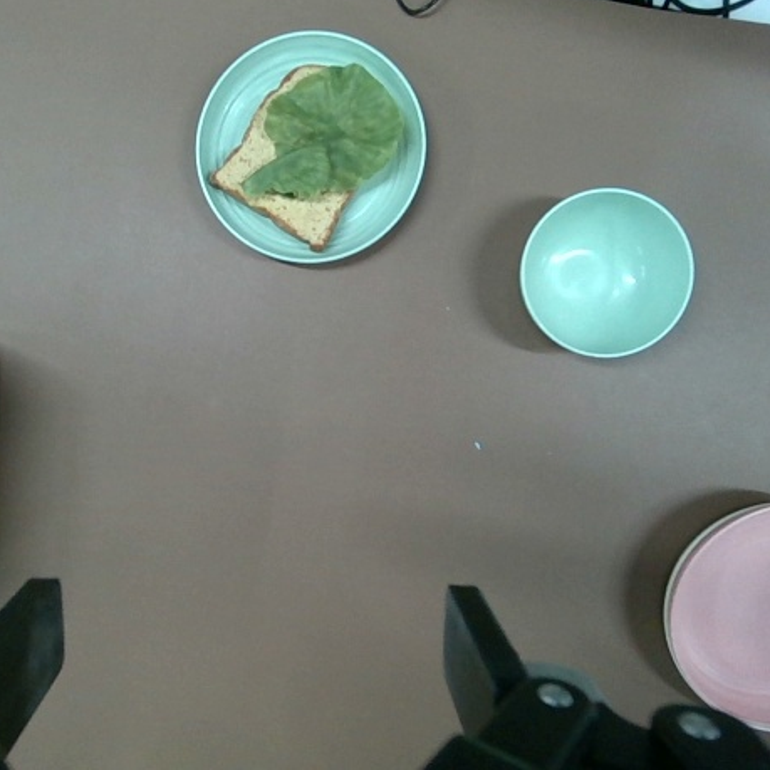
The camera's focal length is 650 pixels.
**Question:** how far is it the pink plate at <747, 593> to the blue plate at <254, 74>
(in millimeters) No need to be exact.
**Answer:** 619

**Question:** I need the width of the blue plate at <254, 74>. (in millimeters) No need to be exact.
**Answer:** 198

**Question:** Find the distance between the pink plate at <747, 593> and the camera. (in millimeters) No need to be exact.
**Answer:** 551

